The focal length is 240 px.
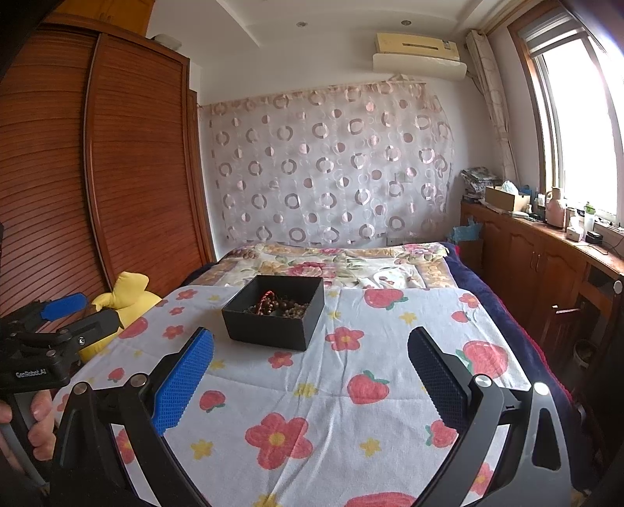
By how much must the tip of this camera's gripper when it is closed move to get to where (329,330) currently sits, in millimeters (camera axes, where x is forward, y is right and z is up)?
(233, 28, -68)

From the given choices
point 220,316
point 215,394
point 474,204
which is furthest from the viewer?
point 474,204

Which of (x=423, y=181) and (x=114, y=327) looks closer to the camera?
(x=114, y=327)

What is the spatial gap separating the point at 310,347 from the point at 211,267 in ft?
3.807

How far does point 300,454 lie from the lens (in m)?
0.175

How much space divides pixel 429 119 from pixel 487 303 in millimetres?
1732

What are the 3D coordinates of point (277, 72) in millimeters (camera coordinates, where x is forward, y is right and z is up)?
(1736, -312, 1803)

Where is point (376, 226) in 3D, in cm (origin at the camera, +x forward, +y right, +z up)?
(213.3, 59.7, 32.9)

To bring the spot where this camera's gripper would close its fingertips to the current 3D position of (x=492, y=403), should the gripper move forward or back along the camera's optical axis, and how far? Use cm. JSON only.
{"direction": "back", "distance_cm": 8.1}

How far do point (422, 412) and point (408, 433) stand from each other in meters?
0.031

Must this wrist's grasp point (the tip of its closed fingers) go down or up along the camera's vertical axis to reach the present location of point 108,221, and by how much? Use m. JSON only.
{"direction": "up", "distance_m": 0.201}

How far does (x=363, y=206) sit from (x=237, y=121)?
145.6 cm

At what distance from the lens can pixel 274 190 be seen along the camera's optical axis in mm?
2146

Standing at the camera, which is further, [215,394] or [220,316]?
[220,316]

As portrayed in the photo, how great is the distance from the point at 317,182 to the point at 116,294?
182.9 cm

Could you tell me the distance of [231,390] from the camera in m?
0.257

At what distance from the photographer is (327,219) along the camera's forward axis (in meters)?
2.179

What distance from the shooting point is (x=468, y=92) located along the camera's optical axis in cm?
148.0

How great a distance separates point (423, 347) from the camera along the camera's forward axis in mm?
89

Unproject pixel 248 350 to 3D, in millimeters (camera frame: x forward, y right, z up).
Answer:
(329, -91, -129)

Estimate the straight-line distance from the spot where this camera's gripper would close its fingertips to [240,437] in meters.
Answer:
0.175

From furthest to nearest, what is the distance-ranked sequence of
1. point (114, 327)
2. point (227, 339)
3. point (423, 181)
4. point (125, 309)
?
point (423, 181)
point (125, 309)
point (227, 339)
point (114, 327)

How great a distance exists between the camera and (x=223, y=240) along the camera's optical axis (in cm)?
240.0

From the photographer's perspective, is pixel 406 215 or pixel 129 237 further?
pixel 406 215

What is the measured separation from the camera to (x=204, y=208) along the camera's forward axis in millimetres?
2225

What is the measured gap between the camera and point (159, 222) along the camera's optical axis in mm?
1024

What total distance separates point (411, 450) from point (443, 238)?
223.3cm
